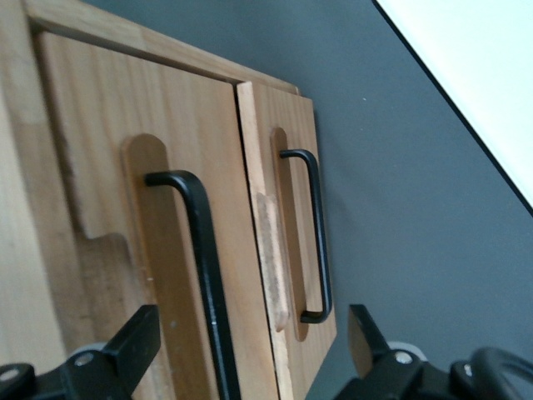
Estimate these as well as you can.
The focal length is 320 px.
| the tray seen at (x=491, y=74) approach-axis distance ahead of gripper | 18.7 cm |
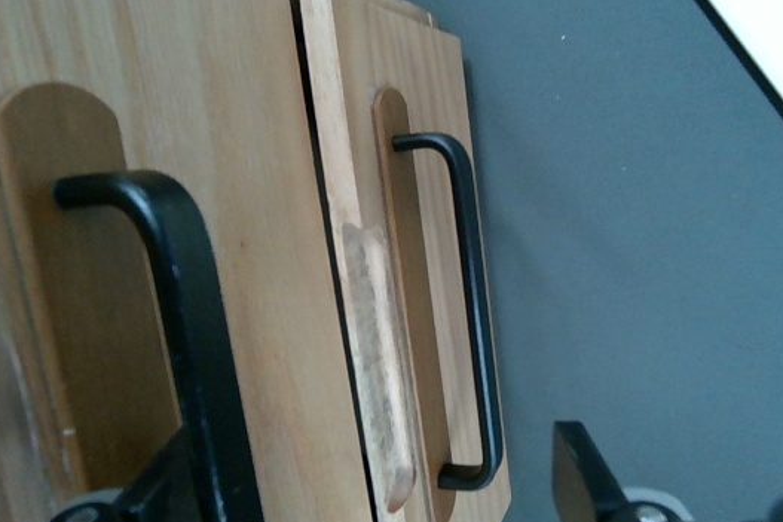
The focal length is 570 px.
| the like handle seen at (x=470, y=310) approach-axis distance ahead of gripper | 10.4 cm |
